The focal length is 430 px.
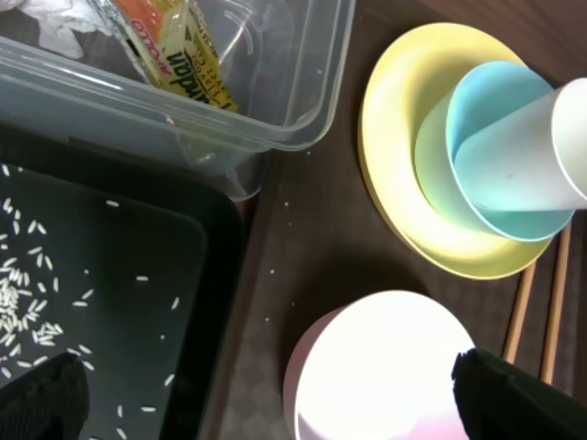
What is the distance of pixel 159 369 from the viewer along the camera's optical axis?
0.22 meters

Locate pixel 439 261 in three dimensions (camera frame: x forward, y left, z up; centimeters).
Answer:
(29.2, -9.6, -2.8)

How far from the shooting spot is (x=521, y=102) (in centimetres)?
31.0

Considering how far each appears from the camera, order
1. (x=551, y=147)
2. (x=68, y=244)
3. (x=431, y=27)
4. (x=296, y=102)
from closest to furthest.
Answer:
(x=296, y=102)
(x=68, y=244)
(x=551, y=147)
(x=431, y=27)

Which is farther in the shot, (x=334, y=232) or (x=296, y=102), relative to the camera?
(x=334, y=232)

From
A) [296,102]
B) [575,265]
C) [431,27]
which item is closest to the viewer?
[296,102]

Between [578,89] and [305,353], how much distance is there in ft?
0.69

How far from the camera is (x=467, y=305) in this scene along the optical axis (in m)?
0.31

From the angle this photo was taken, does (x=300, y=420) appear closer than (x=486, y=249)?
Yes

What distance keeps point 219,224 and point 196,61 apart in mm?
91

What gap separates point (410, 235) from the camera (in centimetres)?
29.3

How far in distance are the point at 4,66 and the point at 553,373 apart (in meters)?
0.39

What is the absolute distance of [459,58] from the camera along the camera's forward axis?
13.07 inches

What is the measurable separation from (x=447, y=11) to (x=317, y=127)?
9.97 inches

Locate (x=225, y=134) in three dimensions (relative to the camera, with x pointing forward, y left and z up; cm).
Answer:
(16.4, 2.6, 3.3)

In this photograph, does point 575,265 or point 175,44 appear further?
point 575,265

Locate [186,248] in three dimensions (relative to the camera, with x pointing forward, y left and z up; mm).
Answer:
(238, 60, -16)

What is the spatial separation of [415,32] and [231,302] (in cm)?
22.7

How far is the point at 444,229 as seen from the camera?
0.30 m

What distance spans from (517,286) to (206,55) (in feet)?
0.91

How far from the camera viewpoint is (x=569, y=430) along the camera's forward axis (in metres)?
0.06

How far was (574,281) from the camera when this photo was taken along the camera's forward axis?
358 millimetres

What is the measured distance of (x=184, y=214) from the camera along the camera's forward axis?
0.784 ft
